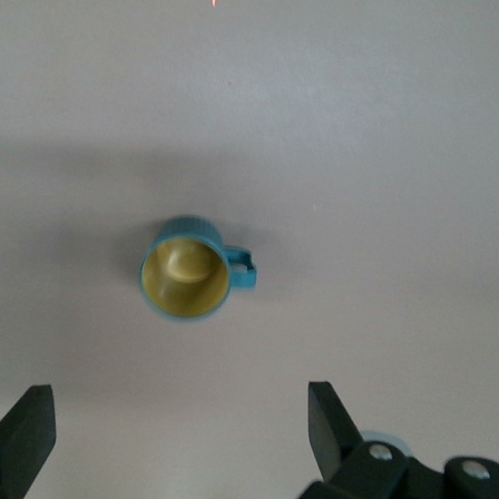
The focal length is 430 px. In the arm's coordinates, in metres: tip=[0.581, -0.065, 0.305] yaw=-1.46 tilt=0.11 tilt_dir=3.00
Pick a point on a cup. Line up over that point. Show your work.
Cup: pixel (191, 271)
Spot straight below the gripper: (203, 238)
Error right in the picture: about -0.016 m
Error up in the picture: about -0.051 m
Picture right, in the arm's axes = (cos(yaw), sin(yaw)) = (cos(-1.46), sin(-1.46)) = (0.111, -0.994)
Picture up, in the arm's axes = (-sin(yaw), cos(yaw)) = (0.994, 0.111)
Move = error right * picture right + error up * picture up = -0.016 * (0.111, -0.994) + (-0.051) * (0.994, 0.111) = (-0.052, 0.010) m
Target = tip + move = (0.581, -0.065) + (-0.052, 0.010) = (0.529, -0.055) m
Distance to move = sqrt((-0.052)^2 + 0.010^2) = 0.053 m
Already lined up (within 0.02 m)? 0.053 >= 0.02, so no
